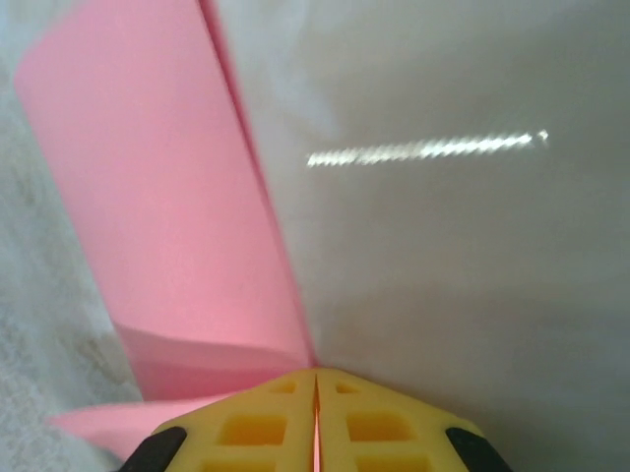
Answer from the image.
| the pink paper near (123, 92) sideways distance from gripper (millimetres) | left: 52 |
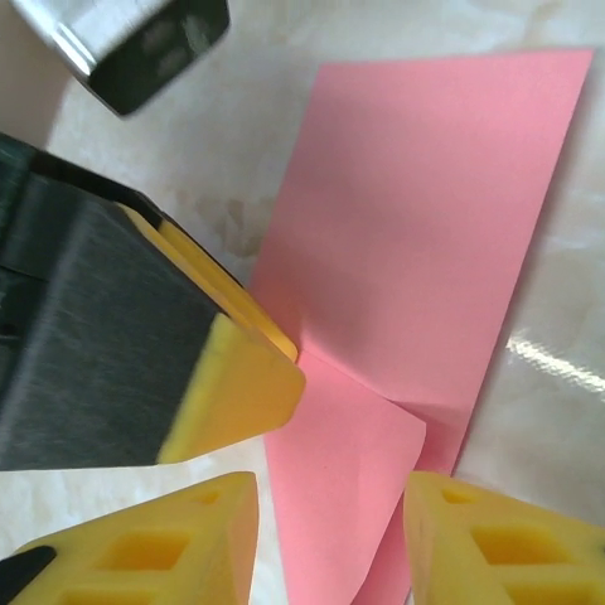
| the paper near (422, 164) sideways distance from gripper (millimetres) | right: 28 |
